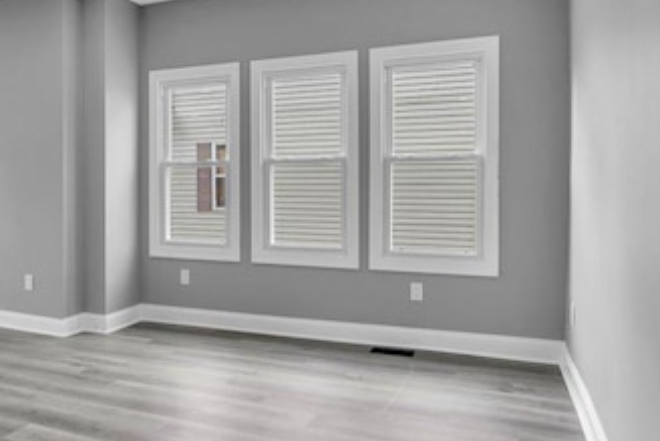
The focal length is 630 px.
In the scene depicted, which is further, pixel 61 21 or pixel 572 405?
pixel 61 21

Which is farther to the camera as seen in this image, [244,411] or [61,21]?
[61,21]

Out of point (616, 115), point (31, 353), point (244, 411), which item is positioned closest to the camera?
point (616, 115)

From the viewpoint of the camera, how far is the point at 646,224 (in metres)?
2.11

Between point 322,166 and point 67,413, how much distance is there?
8.37 feet

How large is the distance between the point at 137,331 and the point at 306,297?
137 cm

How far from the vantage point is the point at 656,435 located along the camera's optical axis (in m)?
2.03

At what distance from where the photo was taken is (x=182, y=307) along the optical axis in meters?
5.11

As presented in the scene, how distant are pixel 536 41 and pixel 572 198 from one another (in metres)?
1.04

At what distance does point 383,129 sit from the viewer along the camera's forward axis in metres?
4.62

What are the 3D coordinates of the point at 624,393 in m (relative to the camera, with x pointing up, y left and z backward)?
(-0.60, -1.00, -2.48)

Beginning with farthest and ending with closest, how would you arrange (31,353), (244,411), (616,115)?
(31,353) → (244,411) → (616,115)

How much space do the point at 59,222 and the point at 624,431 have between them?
383 cm

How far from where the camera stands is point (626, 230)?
7.87 ft

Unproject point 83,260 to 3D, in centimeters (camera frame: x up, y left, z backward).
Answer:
(-33, 199, -481)

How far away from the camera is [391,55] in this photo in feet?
14.9

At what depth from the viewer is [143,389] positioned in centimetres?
353

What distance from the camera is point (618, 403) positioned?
259 cm

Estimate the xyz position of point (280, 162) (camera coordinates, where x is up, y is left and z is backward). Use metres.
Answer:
(0.45, 0.40, -4.83)

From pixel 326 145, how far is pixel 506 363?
6.21 ft

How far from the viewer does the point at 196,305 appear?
5.07m

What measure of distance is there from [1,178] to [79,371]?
199 cm
